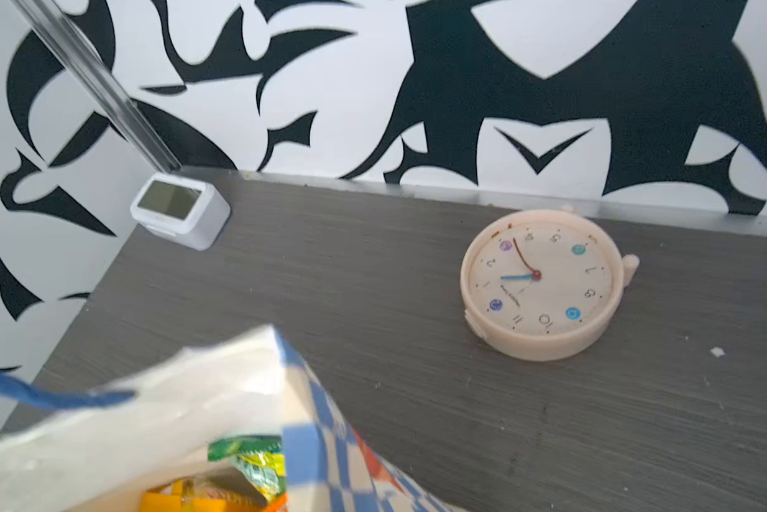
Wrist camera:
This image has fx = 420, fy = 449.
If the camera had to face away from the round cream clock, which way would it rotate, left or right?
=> left
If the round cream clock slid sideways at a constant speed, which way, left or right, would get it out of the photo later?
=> left
